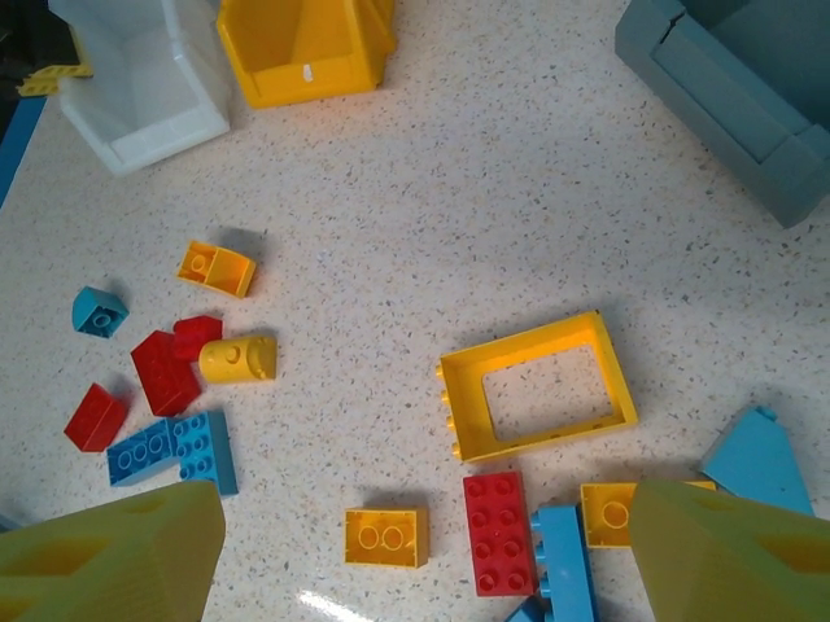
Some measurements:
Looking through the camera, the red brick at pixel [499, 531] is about 28.0 cm away.
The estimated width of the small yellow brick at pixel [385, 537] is 3.3 cm.
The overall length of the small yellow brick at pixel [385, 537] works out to 5.1 cm.
